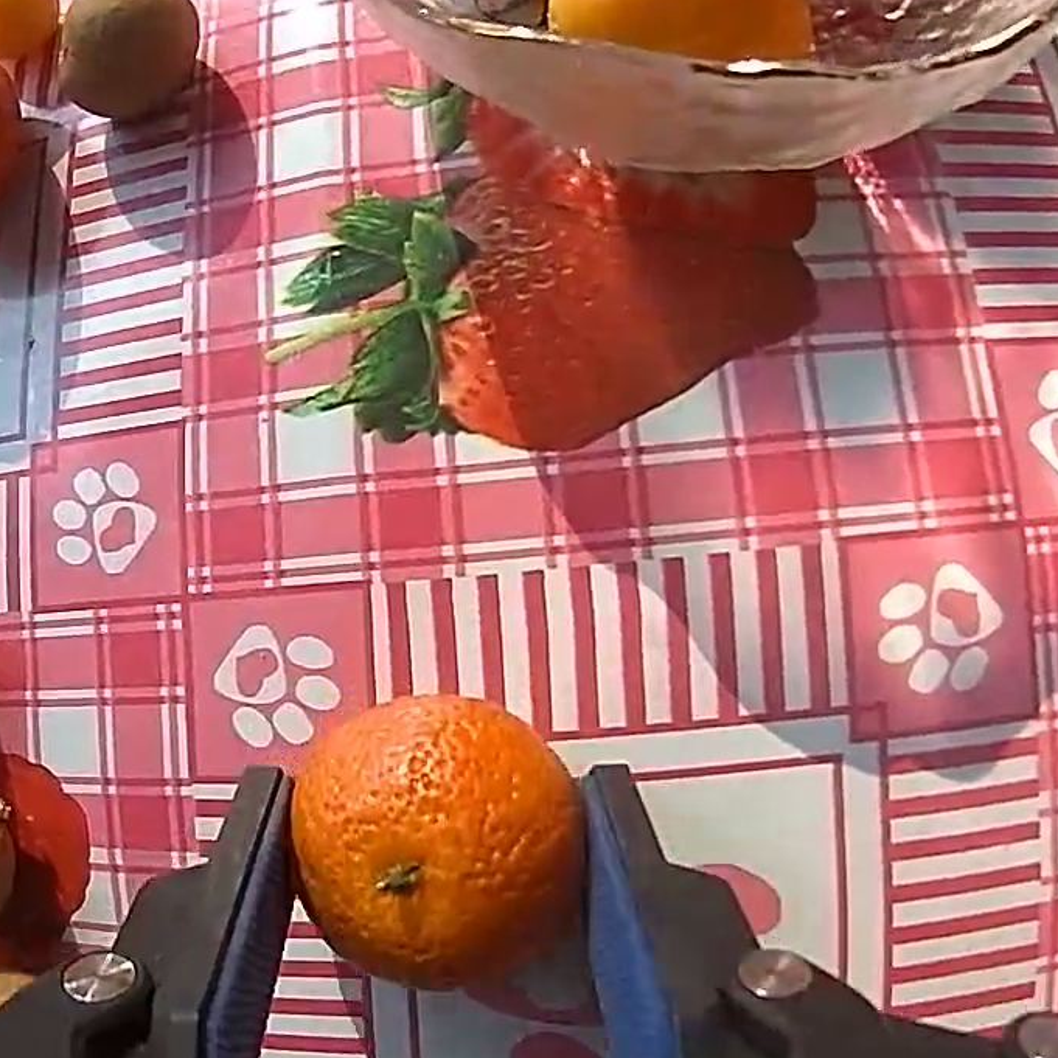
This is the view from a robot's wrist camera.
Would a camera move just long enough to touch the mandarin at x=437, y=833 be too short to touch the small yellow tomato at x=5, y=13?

yes

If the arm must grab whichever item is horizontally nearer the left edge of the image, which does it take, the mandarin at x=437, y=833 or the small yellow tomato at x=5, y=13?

the small yellow tomato

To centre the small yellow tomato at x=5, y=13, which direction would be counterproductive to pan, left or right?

right

